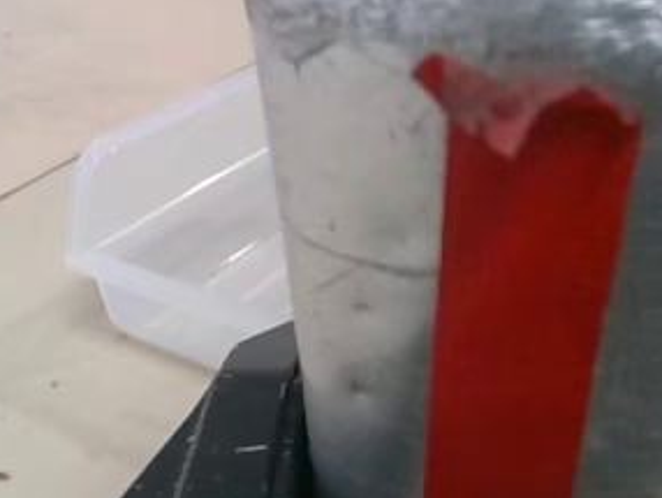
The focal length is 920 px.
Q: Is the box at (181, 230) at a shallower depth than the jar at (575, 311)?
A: no
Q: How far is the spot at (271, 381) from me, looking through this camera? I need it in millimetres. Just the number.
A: 76
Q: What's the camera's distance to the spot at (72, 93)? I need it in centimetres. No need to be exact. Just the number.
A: 39
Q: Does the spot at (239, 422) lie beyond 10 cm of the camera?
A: no
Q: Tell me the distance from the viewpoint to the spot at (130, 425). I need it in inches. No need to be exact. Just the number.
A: 8
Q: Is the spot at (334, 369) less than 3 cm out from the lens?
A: no
